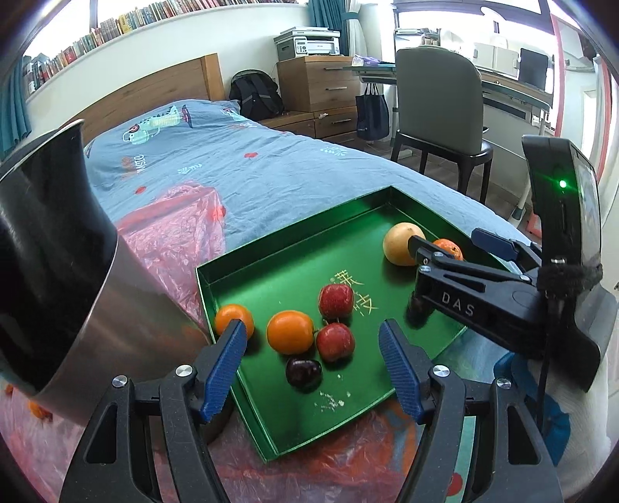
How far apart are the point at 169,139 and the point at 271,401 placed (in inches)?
45.48

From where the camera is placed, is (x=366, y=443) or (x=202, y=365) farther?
(x=366, y=443)

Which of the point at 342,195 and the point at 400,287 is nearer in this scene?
the point at 400,287

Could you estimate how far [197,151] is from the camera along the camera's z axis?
76.1 centimetres

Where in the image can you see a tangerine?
(449, 248)

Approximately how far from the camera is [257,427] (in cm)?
15.0

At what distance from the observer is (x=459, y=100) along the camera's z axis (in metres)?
0.619

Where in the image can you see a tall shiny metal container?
[74,263]

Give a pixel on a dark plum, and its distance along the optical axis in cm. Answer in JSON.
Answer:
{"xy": [304, 372], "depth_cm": 17.3}

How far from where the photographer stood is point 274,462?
0.428ft

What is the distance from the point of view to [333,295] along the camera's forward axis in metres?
0.213

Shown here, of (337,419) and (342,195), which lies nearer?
(337,419)

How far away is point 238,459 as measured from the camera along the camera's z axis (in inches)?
5.41

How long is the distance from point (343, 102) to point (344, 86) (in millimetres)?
135

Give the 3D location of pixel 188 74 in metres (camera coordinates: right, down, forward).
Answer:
(-0.798, -1.219, 1.032)

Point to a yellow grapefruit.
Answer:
(402, 244)

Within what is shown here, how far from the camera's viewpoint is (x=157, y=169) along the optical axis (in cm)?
68.6

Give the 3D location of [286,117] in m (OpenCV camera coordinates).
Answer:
(-0.159, -0.952, 1.357)

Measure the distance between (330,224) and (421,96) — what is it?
882mm

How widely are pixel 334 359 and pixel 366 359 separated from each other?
31 millimetres

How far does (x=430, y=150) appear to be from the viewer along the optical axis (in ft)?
2.814

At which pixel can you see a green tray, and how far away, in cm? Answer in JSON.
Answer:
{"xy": [294, 248], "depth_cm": 30.4}
